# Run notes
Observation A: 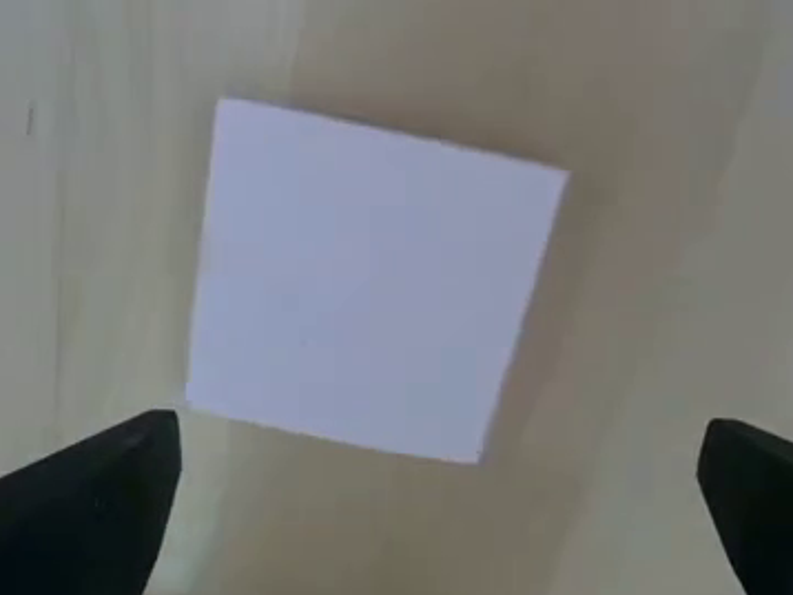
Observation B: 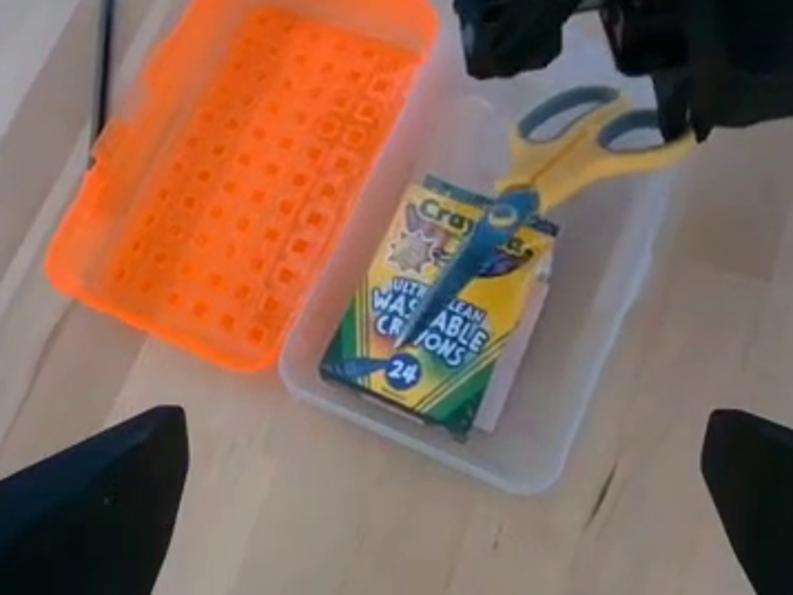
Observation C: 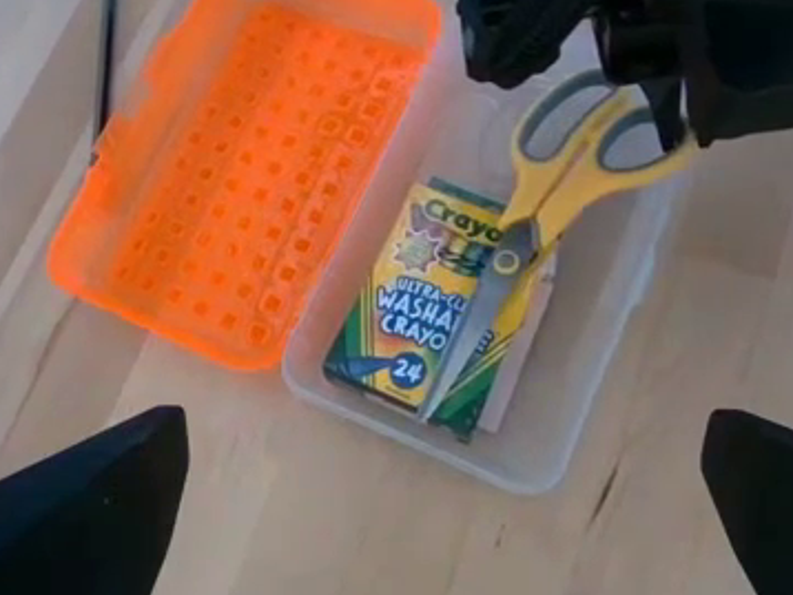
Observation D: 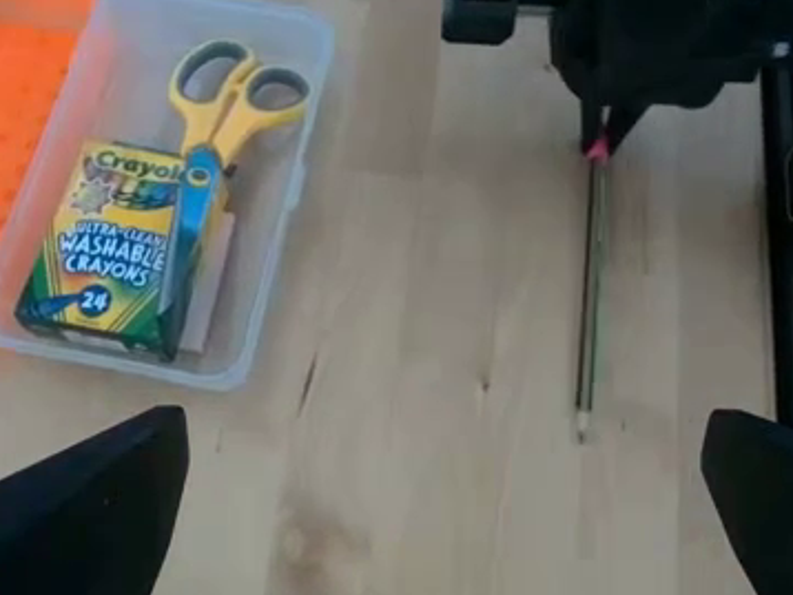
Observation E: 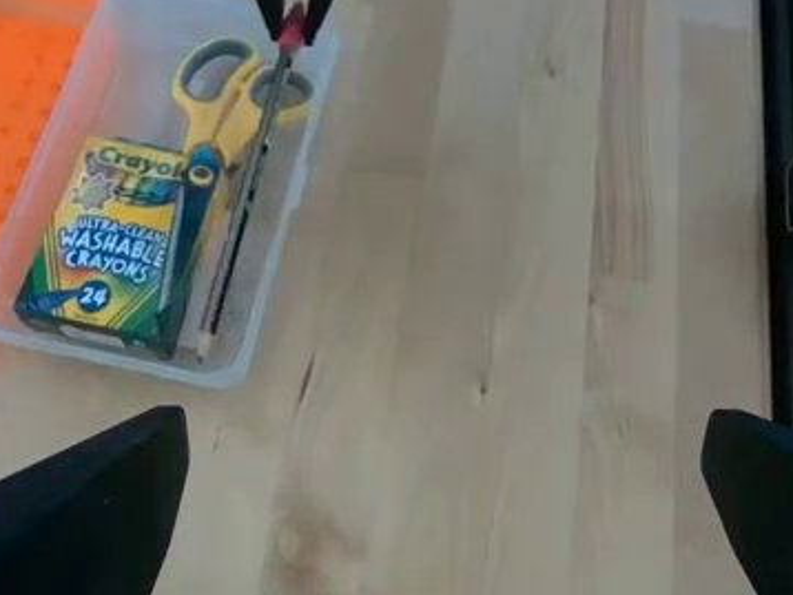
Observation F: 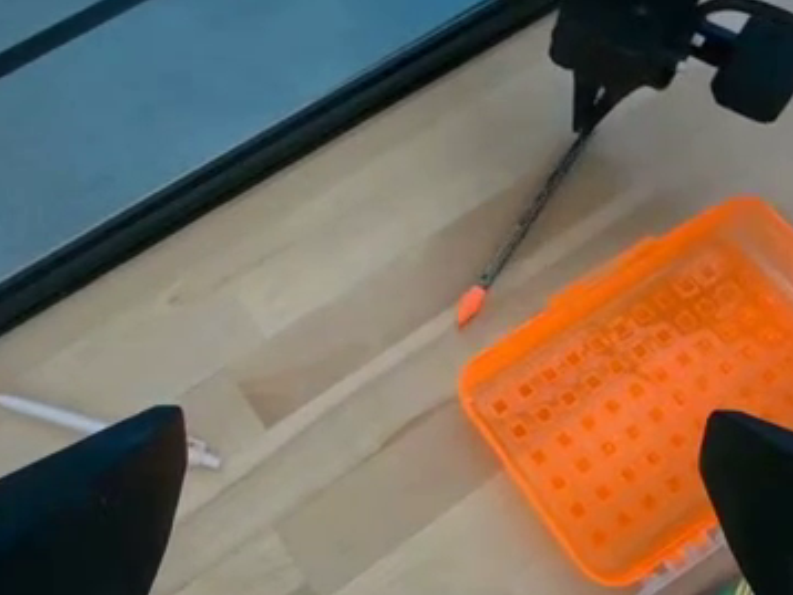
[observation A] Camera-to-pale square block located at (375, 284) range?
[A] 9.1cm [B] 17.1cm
B
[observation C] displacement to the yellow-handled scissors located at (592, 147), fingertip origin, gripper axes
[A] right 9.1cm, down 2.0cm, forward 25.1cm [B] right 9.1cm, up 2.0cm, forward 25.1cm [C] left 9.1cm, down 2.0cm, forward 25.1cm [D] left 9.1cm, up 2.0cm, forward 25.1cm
B
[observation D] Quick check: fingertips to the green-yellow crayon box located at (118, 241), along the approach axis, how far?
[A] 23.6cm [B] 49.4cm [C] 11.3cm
A
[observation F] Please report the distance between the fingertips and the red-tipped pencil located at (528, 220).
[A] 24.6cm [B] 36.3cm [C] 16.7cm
B
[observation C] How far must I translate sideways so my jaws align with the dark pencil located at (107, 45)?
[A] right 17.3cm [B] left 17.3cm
B
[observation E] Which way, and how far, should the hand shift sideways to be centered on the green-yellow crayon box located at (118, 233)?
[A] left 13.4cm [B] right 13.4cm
A
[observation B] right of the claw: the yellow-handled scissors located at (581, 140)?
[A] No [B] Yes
B
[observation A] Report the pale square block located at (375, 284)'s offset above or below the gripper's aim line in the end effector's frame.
Up 0.7cm.
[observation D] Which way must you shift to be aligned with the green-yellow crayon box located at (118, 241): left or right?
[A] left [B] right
A
